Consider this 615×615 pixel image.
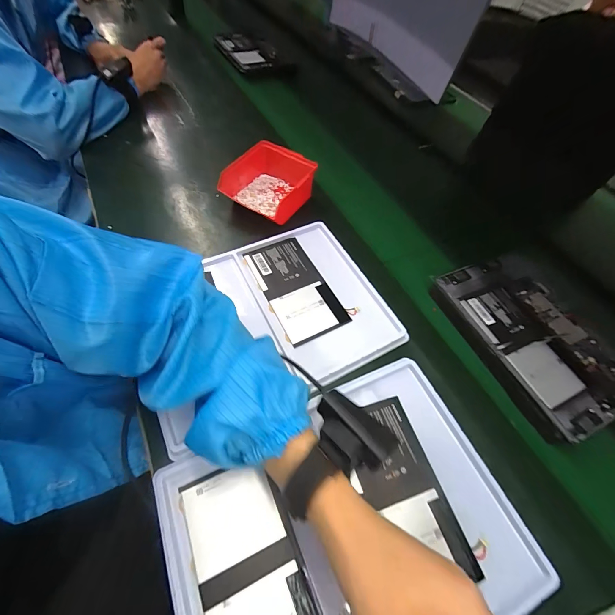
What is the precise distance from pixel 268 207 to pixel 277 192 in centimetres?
4.3

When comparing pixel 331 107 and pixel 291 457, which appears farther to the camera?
pixel 331 107

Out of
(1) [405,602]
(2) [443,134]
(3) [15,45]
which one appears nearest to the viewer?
(1) [405,602]

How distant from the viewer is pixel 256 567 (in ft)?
0.956

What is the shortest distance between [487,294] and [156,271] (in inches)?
17.91

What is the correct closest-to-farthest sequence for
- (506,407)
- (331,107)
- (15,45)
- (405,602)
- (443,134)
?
(405,602) → (506,407) → (15,45) → (331,107) → (443,134)

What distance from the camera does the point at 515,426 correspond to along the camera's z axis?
41.0cm

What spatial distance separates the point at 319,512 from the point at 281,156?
53.3 cm

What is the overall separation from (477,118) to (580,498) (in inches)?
41.19

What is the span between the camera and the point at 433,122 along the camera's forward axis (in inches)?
38.88

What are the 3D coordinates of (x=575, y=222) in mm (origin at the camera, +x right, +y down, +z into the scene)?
(644, -208, 757)

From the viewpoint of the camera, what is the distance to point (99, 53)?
2.433 feet

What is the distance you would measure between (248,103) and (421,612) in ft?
3.017

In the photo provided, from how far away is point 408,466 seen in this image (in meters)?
0.346

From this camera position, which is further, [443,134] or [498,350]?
[443,134]

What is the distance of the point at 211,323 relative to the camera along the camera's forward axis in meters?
0.298

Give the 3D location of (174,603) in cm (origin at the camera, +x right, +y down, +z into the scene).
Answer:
(-11.3, 24.9, 27.2)

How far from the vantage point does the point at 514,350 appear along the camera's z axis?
430mm

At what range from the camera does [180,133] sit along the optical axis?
0.690 m

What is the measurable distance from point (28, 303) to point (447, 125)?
1.187 m

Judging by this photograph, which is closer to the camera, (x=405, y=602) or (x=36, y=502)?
(x=405, y=602)

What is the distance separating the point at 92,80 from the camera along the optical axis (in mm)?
590

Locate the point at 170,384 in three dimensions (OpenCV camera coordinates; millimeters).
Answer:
(-122, 67, 276)
